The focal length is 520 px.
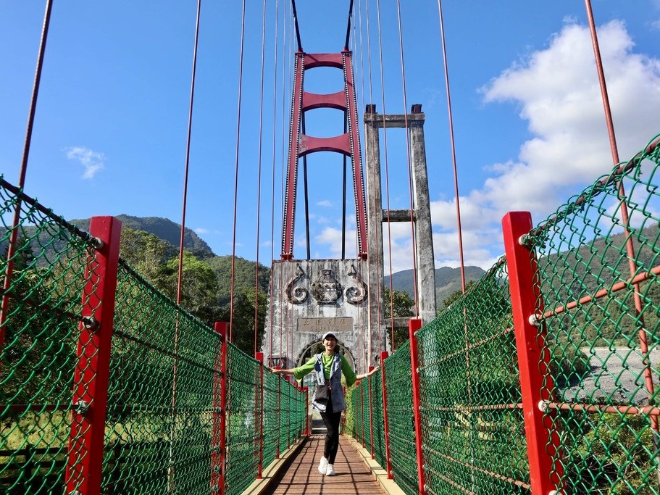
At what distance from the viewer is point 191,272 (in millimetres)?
24564

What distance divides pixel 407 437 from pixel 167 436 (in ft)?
4.69

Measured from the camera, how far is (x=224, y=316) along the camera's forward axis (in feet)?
87.1

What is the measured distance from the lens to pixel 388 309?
24543 millimetres

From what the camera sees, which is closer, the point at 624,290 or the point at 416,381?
the point at 624,290

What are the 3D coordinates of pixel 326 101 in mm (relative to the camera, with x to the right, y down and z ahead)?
(-119, -4690, 16812)

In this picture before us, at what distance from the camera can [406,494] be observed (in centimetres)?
269

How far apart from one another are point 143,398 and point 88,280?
0.46m

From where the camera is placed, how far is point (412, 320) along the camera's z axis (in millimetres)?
2635

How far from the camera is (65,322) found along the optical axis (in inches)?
45.6

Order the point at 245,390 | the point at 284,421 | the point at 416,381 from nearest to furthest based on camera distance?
the point at 416,381
the point at 245,390
the point at 284,421

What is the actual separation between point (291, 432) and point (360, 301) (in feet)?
19.1

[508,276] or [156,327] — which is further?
[156,327]

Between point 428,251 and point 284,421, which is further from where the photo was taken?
point 428,251

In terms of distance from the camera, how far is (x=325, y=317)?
1193 centimetres

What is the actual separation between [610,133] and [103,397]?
6.20 feet

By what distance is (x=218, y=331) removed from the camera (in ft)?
8.09

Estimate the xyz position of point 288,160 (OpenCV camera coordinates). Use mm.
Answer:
(-1164, -2446, 14742)

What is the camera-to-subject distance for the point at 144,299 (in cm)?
150

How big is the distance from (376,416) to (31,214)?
3.75 metres

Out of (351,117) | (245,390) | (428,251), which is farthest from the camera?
(351,117)

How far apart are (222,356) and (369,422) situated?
2.66 metres

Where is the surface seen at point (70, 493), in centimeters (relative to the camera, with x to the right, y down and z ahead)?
(-51, 48, 102)
